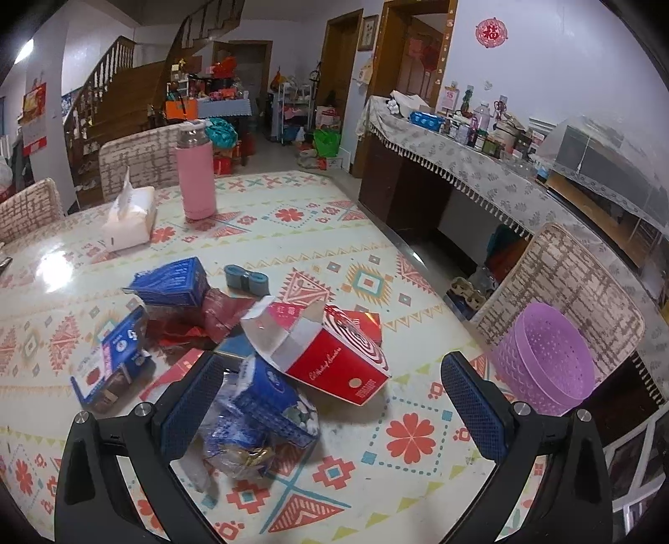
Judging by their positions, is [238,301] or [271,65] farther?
[271,65]

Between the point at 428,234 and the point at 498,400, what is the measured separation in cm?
196.3

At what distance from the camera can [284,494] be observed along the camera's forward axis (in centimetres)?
15.8

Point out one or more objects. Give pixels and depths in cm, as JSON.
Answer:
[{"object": "table", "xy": [418, 460], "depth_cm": 19.1}]

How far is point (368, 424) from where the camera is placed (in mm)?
218

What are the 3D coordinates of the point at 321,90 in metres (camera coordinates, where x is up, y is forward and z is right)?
(2.765, 3.043, -0.170)

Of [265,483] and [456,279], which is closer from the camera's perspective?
[265,483]

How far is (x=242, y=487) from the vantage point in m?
0.156

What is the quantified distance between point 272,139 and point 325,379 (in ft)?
13.708

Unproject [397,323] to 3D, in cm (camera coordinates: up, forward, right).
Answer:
(-5.7, 31.8, 8.2)

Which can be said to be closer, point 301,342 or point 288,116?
point 301,342

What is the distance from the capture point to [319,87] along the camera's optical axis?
3026 mm

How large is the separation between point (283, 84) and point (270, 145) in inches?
39.57

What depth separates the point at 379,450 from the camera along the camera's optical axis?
0.652 feet

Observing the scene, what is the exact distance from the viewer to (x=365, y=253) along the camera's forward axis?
42.0cm

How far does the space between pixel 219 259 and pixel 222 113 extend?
105.49 inches

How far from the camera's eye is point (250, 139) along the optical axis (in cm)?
274.2

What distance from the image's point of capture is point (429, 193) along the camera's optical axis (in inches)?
62.27
